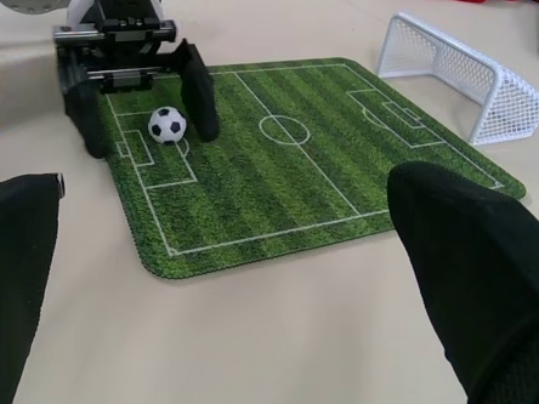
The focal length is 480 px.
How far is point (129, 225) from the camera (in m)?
0.237
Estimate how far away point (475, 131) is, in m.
0.320
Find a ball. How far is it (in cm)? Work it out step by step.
Position in the image: (168, 125)
Edges: (154, 112), (180, 139)
Size in the image = √((180 - 154)² + (139 - 112)²) = 37 px
Physical size ≈ 2.3 cm
Distance from the camera = focal length × physical size / size in the image = 480 × 2.3 / 37 = 29.8 cm
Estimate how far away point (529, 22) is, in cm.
59.3
